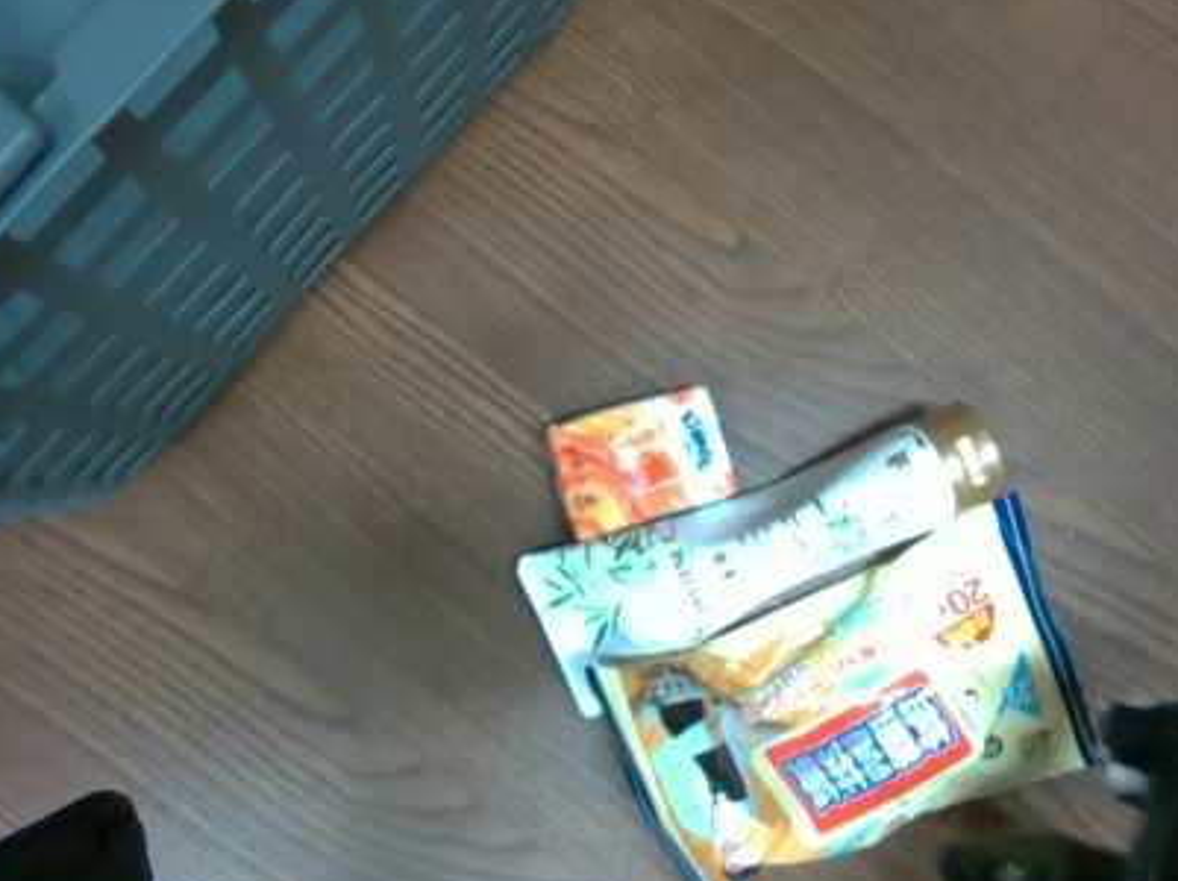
Prompt: Where, left or right, would the snack bag at (876, 706) be in a top-bottom flipped copy of the picture?
Response: Right.

Prompt: Which half of the photo should I crop off to keep the part of the basket at (39, 177), left or right?
Response: Right.

